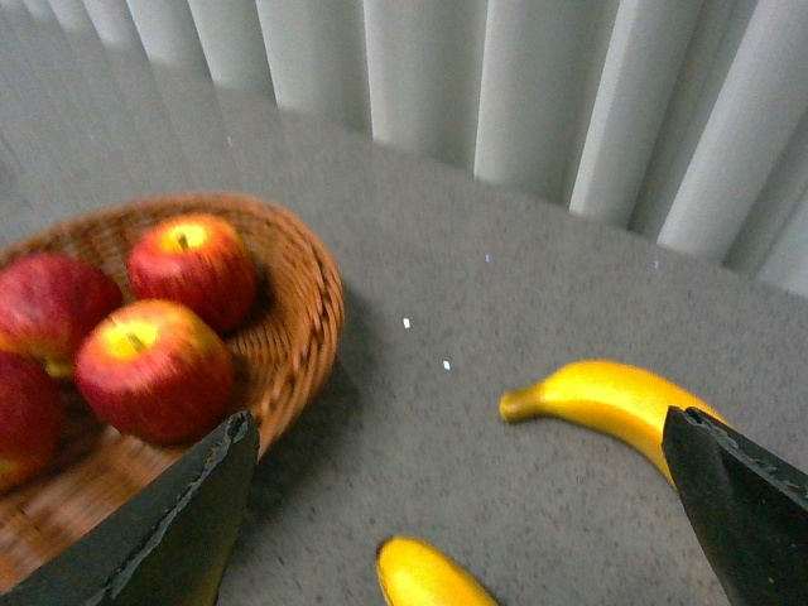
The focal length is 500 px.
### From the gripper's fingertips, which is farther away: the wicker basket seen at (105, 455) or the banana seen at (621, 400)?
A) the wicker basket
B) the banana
A

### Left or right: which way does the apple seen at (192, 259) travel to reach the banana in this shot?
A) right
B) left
A

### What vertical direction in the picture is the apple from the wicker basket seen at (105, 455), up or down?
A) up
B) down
A

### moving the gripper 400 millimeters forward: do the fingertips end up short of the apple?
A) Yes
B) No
B

